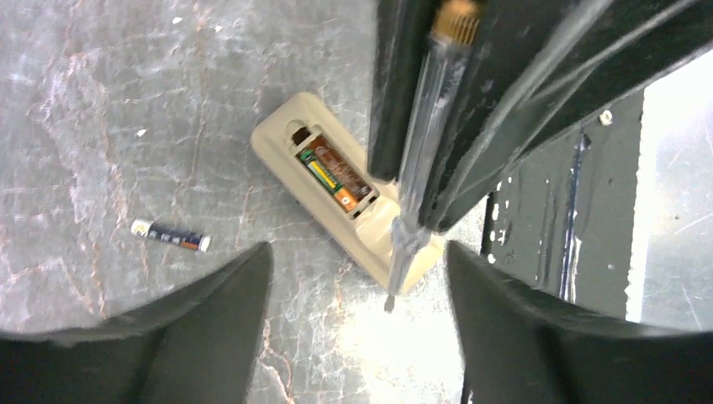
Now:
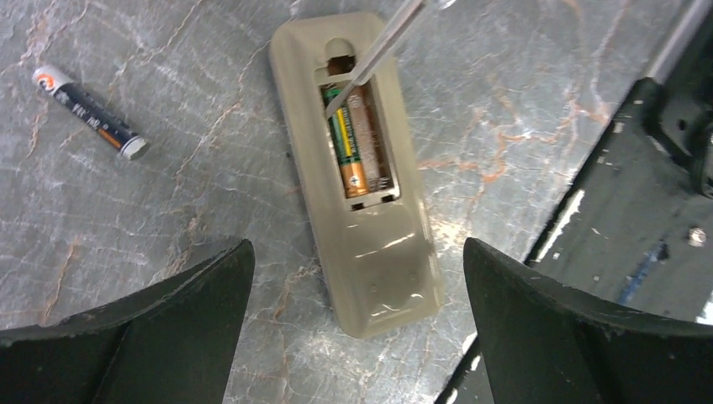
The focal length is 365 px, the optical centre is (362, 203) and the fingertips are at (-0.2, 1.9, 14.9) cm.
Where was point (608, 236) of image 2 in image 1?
[541, 150]
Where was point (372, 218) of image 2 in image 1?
[369, 217]
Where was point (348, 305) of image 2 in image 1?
[383, 276]
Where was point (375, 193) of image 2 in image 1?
[362, 200]
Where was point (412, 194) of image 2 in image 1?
[385, 186]
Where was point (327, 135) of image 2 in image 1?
[314, 181]
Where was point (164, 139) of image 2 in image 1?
[218, 229]
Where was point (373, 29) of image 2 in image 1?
[308, 101]
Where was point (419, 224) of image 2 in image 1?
[400, 203]
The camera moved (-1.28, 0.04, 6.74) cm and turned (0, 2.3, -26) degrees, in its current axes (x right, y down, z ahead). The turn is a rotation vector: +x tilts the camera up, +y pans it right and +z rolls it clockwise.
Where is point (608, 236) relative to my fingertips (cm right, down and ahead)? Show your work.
Same point in image 1: (541, 150)
Lens distortion: small
With the camera's turn undone = (541, 150) rotated by (0, -2.3, 26) degrees = (529, 230)
Parallax in x = 529 - 608 = -79 px
Pixels from centre = 529 - 362 = 167 px
Depth = (focal length * move right - pixels from centre * move ahead) / parallax = (365 * (-1.28) - 167 * 6.74) / (-79) = (-467.2 - 1125.58) / (-79) = -1592.78 / (-79) = 20.2 cm
Right of the camera: about 13.8 cm
Down from the camera: about 1.9 cm
Offset = (right, down, depth) - fingertips = (13.8, 1.9, 20.2) - (-0.2, 1.9, 14.9) = (14.0, 0.0, 5.3) cm
Between the fingers? no
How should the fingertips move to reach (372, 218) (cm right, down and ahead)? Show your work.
Same point in image 1: (369, 217)
Lens distortion: small
With the camera's turn undone = (369, 217) rotated by (0, -2.3, 26) degrees = (348, 215)
Parallax in x = 348 - 372 = -24 px
Pixels from centre = 348 - 362 = -14 px
Depth = (focal length * move right - pixels from centre * move ahead) / parallax = (365 * (-1.28) - (-14) * 6.74) / (-24) = (-467.2 - (-94.36)) / (-24) = -372.84 / (-24) = 15.5 cm
Right of the camera = (x - centre x) * depth / focal length = (372 - 362) * 15.5 / 365 = 0.4 cm
Down from the camera = (y - centre y) * depth / focal length = (218 - 203) * 15.5 / 365 = 0.6 cm
Offset = (right, down, depth) - fingertips = (0.4, 0.6, 15.5) - (-0.2, 1.9, 14.9) = (0.6, -1.3, 0.6) cm
Between the fingers? maybe
